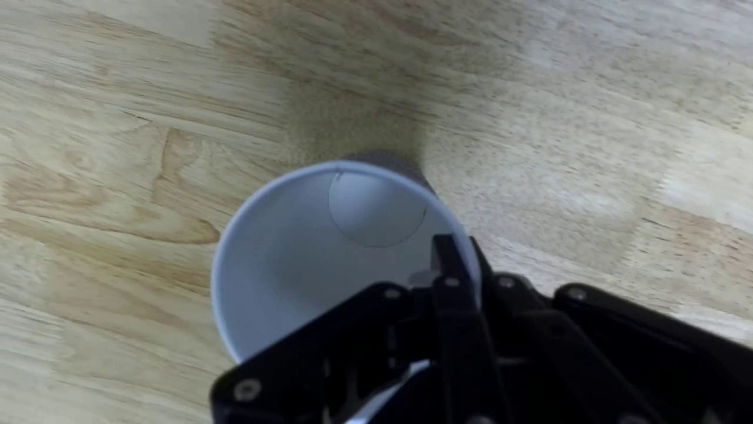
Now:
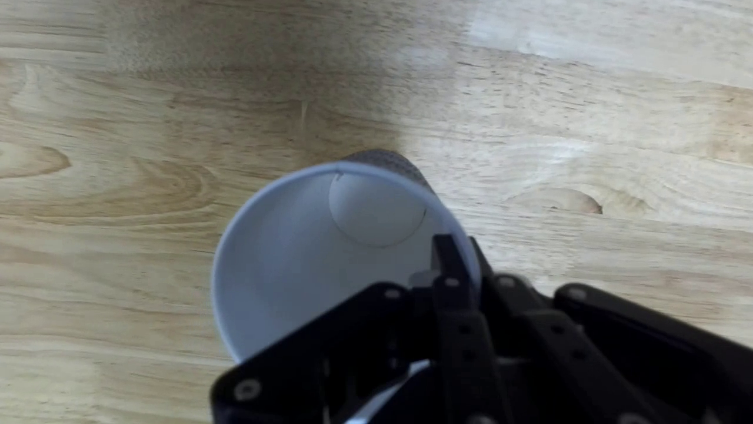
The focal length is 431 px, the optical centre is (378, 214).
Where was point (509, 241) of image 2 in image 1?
hidden
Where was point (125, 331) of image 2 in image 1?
hidden
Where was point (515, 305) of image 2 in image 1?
on the gripper
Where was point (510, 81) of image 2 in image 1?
[694, 247]
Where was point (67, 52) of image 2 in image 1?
[245, 136]
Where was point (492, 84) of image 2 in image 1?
[673, 246]
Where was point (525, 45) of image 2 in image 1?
[721, 213]
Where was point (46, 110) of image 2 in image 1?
[211, 186]
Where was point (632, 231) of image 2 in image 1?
out of view
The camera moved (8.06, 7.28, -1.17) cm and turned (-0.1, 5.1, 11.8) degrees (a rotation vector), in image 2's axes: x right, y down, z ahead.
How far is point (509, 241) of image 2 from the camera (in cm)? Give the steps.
Same point in image 1: hidden, so can't triangulate
Estimated depth ≈ 31.9 cm
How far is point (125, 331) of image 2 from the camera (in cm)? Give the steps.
Same point in image 1: hidden, so can't triangulate
Estimated depth ≈ 31.3 cm
